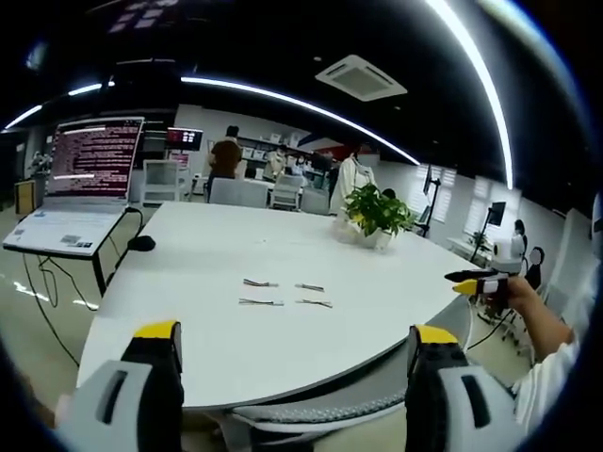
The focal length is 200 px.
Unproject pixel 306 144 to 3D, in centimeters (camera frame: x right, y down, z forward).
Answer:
(24.6, -283.3, 581.2)

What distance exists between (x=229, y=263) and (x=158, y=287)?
23.4 centimetres

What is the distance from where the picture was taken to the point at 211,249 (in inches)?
24.38

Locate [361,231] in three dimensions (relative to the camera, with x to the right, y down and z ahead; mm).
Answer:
(325, -18, 1001)

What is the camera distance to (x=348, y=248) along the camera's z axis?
0.947 meters

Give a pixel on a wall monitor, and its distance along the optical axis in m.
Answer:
(183, 139), 2.614 m

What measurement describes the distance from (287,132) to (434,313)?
614.4 centimetres

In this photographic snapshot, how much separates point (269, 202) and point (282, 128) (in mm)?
3480

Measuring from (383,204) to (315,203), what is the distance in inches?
90.96

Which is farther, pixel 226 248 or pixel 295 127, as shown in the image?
pixel 295 127

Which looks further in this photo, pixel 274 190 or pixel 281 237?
pixel 274 190

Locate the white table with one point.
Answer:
(283,264)

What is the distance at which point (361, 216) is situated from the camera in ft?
3.133

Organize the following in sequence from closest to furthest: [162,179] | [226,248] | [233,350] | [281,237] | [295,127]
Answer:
1. [233,350]
2. [226,248]
3. [281,237]
4. [162,179]
5. [295,127]

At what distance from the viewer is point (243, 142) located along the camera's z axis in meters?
5.097

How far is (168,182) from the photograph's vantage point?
1843mm

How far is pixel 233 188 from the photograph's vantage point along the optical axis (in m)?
1.445

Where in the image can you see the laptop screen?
(94, 157)

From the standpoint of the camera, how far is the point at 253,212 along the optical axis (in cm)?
122.5

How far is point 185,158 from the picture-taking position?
2.798 metres
